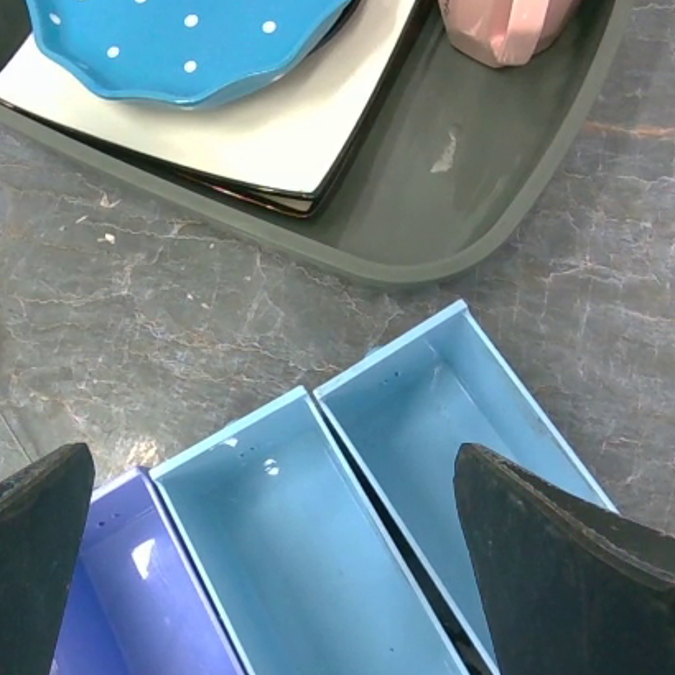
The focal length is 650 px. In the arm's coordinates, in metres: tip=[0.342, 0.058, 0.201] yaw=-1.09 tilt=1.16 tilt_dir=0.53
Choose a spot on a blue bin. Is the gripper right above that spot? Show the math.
Blue bin: pixel (438, 391)
Going straight down, the gripper lands at: (317, 517)
Offset right in the image ≈ 0.063 m
Offset up in the image ≈ 0.063 m
Image right, in the arm's axes = (cos(yaw), sin(yaw)) = (cos(-1.09), sin(-1.09)) = (0.462, -0.887)
Image up, in the arm's axes = (-sin(yaw), cos(yaw)) = (0.887, 0.462)
Move = offset right × image right + offset up × image up = 0.063 × (0.462, -0.887) + 0.063 × (0.887, 0.462) = (0.085, -0.027) m
New position = tip + move = (0.342, 0.058) + (0.085, -0.027) = (0.427, 0.031) m
Length of the move = √(0.085² + (-0.027)²) = 0.089 m
Lined up (within 0.02 m)? 0.089 ≥ 0.02, so no
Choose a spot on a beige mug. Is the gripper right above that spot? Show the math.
Beige mug: pixel (493, 17)
Going straight down, the gripper lands at: (317, 517)
Offset right in the image ≈ 0.098 m
Offset up in the image ≈ 0.243 m
Image right, in the arm's axes = (cos(yaw), sin(yaw)) = (cos(-1.09), sin(-1.09)) = (0.462, -0.887)
Image up, in the arm's axes = (-sin(yaw), cos(yaw)) = (0.887, 0.462)
Move = offset right × image right + offset up × image up = 0.098 × (0.462, -0.887) + 0.243 × (0.887, 0.462) = (0.261, 0.025) m
New position = tip + move = (0.342, 0.058) + (0.261, 0.025) = (0.603, 0.083) m
Length of the move = √(0.261² + 0.025²) = 0.262 m
Lined up (within 0.02 m)? 0.262 ≥ 0.02, so no
